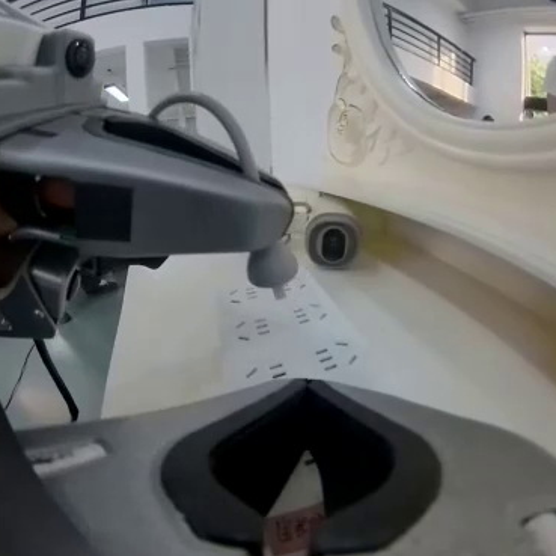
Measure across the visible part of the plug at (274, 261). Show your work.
Real size ≈ 2.5 cm
Edge pixels: (260, 286), (286, 242)
Size in the image = √((286 - 260)² + (286 - 242)²) = 51 px
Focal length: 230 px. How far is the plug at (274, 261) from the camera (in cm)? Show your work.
Depth = focal length · real size / size in the image = 230 · 2.5 / 51 = 11.3 cm
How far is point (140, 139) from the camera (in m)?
0.083
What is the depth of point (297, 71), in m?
0.541
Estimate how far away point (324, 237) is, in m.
0.259
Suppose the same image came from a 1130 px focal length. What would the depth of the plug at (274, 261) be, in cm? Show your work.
Depth = focal length · real size / size in the image = 1130 · 2.5 / 51 = 55.4 cm
